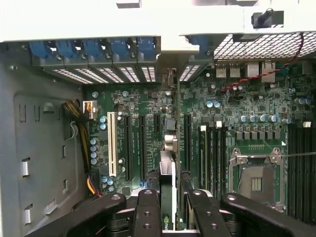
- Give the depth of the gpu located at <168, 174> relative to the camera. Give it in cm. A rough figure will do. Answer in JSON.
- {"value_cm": 13}
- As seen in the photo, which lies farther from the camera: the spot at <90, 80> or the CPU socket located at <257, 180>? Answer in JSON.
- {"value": "CPU socket located at <257, 180>"}
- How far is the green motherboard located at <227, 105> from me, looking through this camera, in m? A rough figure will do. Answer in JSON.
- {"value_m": 0.27}
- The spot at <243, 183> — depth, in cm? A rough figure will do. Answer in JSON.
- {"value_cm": 27}
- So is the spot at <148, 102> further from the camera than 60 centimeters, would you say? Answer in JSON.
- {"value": false}
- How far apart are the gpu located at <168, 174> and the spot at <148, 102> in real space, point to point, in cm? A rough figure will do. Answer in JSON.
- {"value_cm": 15}
